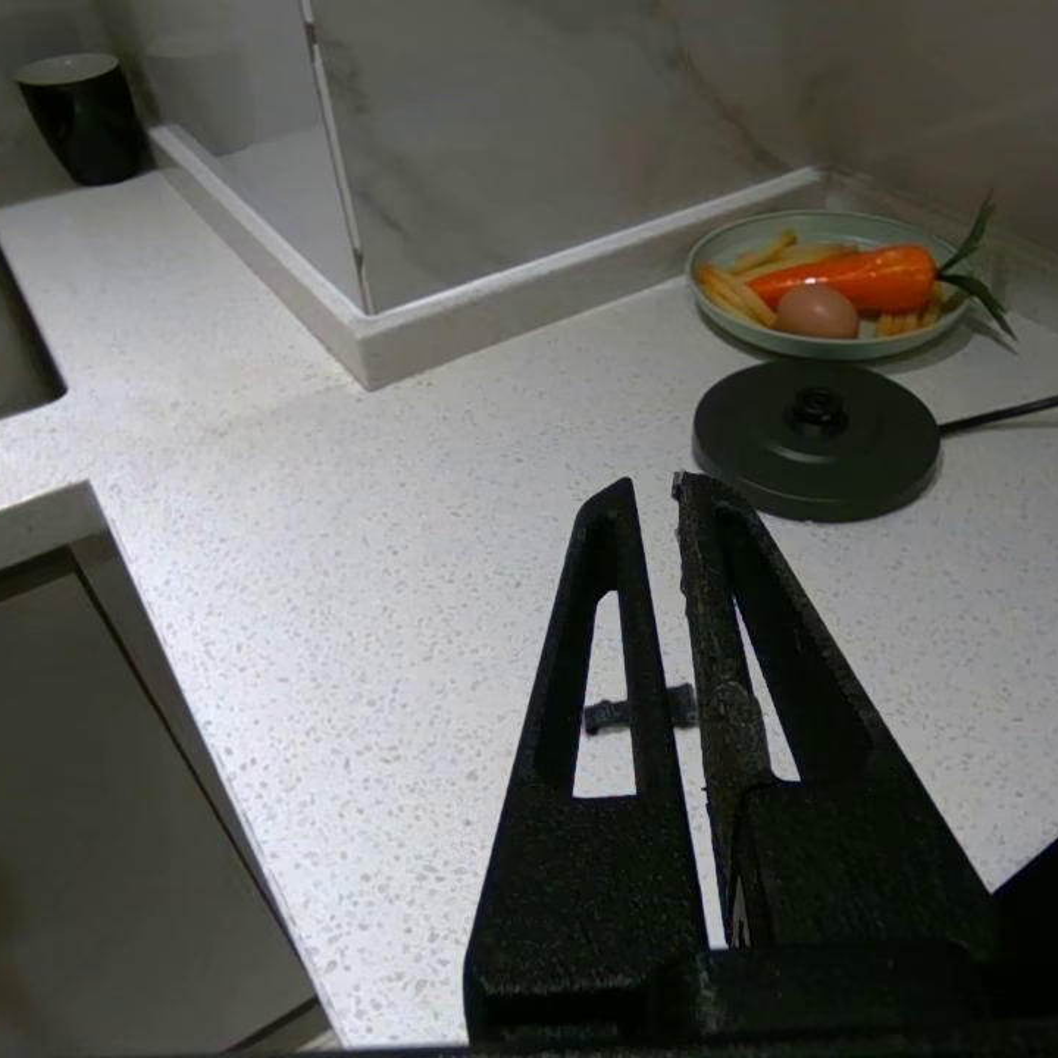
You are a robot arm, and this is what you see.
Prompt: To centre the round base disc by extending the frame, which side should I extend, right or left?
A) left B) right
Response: B) right

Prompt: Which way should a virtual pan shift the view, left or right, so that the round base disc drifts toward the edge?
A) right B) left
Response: B) left

